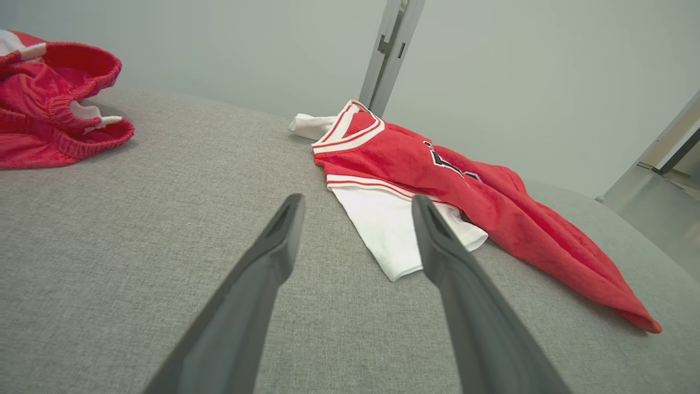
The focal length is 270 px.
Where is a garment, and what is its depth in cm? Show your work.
Position in the image: (368, 149)
Endpoints: (324, 135), (616, 267)
Span in pixels = sqrt((616 - 324)^2 + (267 - 135)^2) = 320 px
Physical span: about 38.8 cm
Distance = focal length * physical span / span in pixels = 270 * 38.8 / 320 = 32.7 cm
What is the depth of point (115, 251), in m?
0.18
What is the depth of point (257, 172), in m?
0.28
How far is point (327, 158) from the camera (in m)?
0.33
